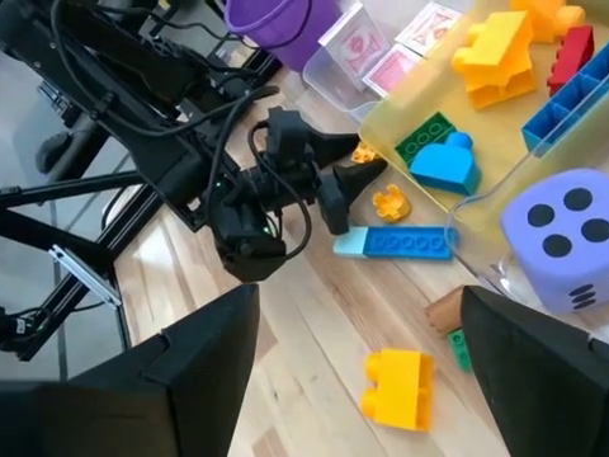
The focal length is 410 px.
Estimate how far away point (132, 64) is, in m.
0.532
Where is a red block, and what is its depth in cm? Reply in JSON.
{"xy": [574, 52], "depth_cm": 37.4}
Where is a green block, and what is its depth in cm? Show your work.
Position in the image: (430, 133)
Edges: (402, 157), (447, 120)
Apparent size = sqrt((447 - 402)**2 + (157 - 120)**2) = 58 px
Real size ~ 6.1 cm
Depth = focal length * real size / apparent size = 410 * 6.1 / 58 = 43.1 cm
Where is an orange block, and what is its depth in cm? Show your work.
Position in the image: (396, 404)
Edges: (395, 426), (402, 350)
Apparent size = sqrt((402 - 395)**2 + (426 - 350)**2) = 76 px
Real size ~ 6.2 cm
Depth = focal length * real size / apparent size = 410 * 6.2 / 76 = 33.4 cm
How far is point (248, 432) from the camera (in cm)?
46.0
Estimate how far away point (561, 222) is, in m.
0.280
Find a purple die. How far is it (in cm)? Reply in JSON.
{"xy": [582, 241], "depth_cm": 26.8}
